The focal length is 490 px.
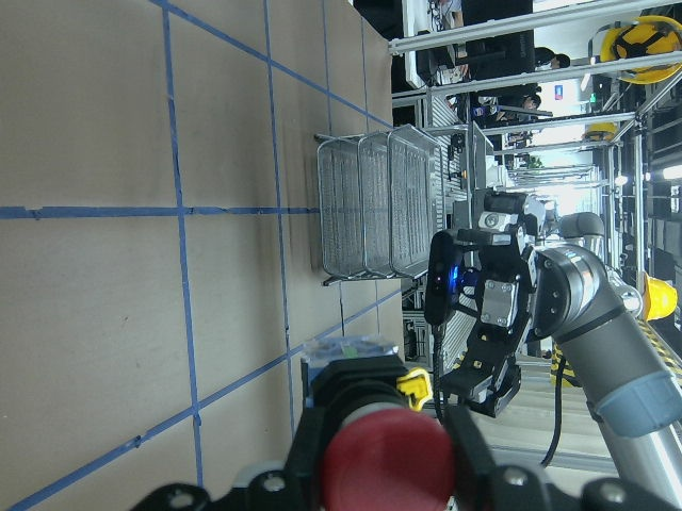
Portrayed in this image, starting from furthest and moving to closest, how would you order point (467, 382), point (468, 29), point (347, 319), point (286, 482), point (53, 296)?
1. point (468, 29)
2. point (347, 319)
3. point (53, 296)
4. point (467, 382)
5. point (286, 482)

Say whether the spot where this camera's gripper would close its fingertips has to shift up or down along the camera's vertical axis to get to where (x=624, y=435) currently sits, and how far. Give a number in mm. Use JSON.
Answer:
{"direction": "down", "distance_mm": 107}

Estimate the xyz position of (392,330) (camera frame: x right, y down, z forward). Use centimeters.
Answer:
(13.7, 20.5, 138.7)

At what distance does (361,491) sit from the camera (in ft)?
0.413

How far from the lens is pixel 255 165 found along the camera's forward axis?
73.8 cm

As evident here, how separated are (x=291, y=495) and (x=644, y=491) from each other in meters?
0.075

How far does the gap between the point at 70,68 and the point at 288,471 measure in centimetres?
46.7

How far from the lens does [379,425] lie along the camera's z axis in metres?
0.128

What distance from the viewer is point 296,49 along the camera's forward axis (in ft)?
2.871

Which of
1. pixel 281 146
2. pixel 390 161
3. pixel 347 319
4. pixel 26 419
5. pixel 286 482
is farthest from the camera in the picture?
pixel 347 319

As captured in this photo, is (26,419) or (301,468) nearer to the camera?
(301,468)

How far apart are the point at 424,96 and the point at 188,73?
1.582 meters

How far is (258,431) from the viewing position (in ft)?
2.403

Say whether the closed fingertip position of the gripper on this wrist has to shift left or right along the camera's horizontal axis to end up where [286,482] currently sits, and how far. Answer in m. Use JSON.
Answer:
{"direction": "left", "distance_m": 0.025}

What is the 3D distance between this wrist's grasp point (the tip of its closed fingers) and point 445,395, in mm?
166

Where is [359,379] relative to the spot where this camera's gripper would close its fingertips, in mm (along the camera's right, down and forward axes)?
(-7, -17, 2)

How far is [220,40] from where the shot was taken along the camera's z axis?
26.20 inches

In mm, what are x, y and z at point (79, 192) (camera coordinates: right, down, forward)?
(-245, -61, 456)

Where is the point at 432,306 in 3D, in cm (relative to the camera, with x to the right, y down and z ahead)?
(7.3, 4.0, 41.1)

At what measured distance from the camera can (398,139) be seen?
0.925 meters

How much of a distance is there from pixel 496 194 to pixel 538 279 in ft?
0.270

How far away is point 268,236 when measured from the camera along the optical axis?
0.770 metres

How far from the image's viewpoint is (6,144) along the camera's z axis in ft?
1.294

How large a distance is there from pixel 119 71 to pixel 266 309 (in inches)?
15.33

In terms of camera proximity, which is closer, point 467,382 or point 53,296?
point 467,382

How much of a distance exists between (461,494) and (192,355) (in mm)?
514

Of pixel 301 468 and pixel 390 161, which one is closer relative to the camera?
pixel 301 468
